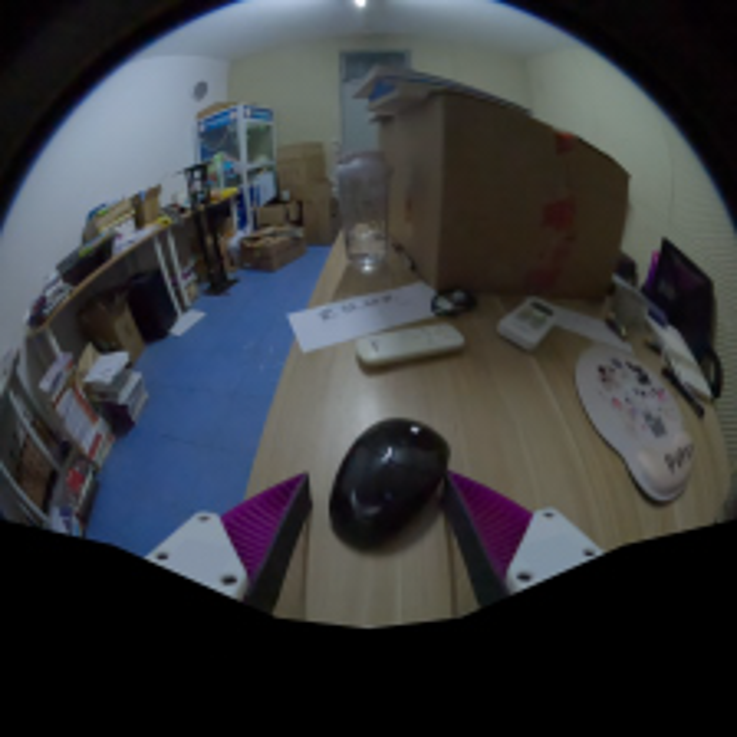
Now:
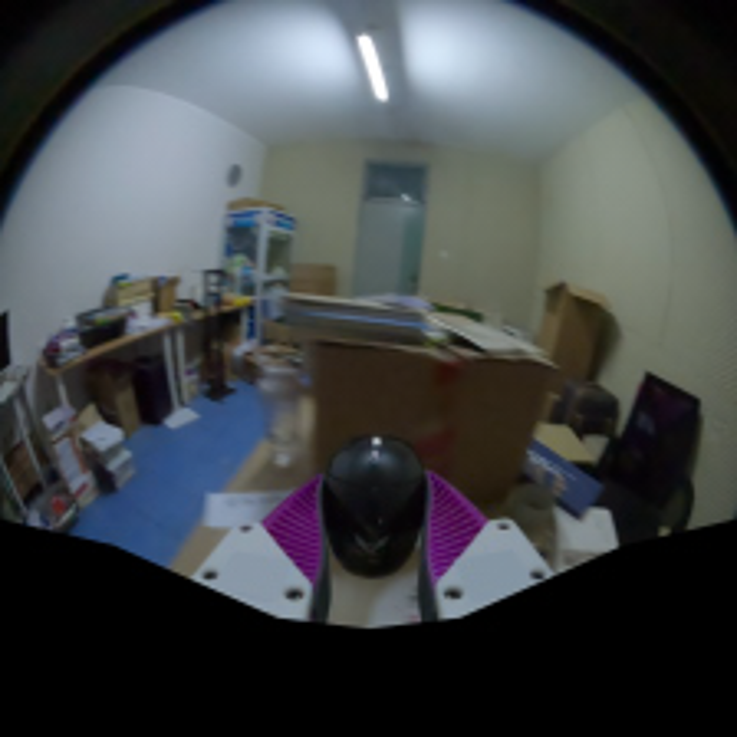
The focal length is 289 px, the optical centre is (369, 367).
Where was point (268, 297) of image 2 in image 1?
[255, 184]
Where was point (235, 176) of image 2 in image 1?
[201, 91]
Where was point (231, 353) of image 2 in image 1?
[227, 245]
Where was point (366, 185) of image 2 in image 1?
[344, 71]
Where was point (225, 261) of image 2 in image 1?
[203, 164]
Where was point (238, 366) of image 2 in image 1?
[235, 257]
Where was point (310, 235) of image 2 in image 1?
[290, 121]
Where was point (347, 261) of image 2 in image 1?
[333, 138]
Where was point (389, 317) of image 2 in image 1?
[493, 97]
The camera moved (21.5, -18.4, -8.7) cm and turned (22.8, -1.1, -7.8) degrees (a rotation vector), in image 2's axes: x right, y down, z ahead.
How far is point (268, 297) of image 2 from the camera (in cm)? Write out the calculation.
Match in image 1: (255, 184)
Lens distortion: too large to triangulate
Depth by eye ≈ 317.7 cm
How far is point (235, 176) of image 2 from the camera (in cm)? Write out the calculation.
Match in image 1: (201, 91)
Lens distortion: too large to triangulate
Depth by eye ≈ 283.0 cm
